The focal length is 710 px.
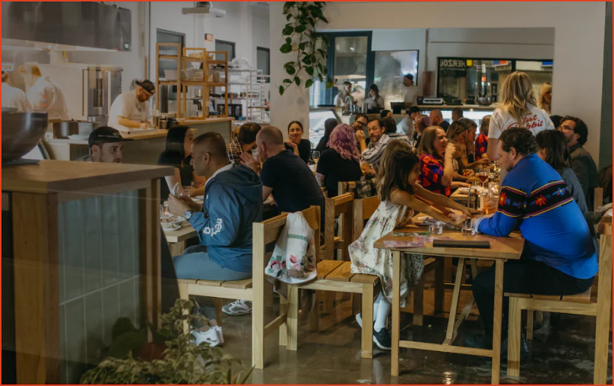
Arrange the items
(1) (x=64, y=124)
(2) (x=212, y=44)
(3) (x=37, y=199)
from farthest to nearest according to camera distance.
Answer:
(2) (x=212, y=44) → (1) (x=64, y=124) → (3) (x=37, y=199)

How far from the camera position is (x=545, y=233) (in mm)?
3629

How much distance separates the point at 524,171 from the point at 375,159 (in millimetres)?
2894

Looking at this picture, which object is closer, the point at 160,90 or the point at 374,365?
the point at 374,365

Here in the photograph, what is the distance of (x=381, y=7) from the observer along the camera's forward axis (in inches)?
306

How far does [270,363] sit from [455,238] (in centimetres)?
117

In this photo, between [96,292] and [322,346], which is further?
[322,346]

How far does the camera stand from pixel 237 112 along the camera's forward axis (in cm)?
880

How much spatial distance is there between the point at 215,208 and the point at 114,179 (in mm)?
1695

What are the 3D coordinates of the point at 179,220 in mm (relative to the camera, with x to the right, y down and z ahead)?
(-588, 127, 3264)

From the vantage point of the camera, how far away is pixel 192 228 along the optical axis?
12.1ft

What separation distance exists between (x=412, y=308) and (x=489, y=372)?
111 cm

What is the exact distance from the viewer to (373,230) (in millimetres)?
3998

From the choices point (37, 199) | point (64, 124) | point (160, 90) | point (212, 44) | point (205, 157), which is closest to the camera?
point (37, 199)

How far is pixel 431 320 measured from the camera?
15.0 ft

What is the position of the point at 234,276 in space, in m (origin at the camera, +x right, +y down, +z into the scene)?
(-0.38, 0.44, 3.68)

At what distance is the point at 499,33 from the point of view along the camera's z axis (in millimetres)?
7887

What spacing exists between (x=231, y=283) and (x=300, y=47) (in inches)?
183

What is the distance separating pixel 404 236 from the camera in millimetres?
3732

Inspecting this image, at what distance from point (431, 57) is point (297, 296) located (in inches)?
200

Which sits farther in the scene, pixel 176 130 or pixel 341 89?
pixel 341 89

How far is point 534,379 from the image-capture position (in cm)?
362

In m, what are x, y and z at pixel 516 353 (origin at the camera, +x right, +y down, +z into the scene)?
(1.08, 0.82, 3.64)
